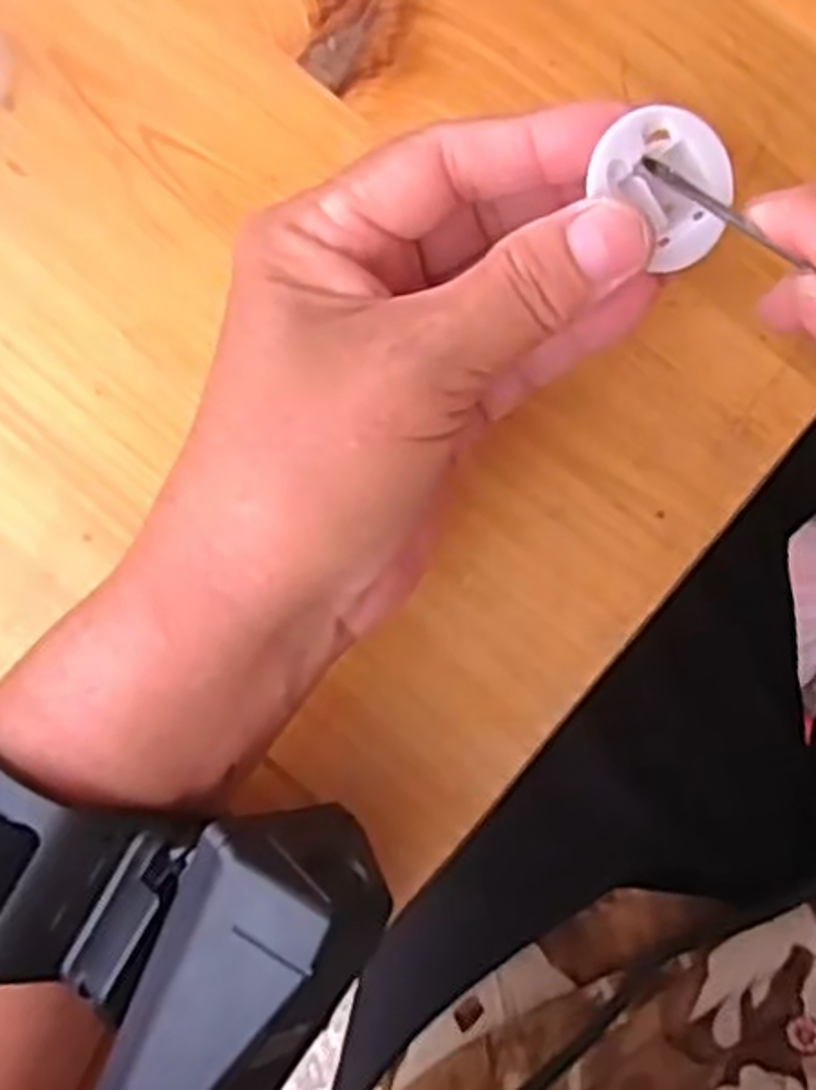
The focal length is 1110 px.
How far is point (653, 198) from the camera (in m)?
0.232
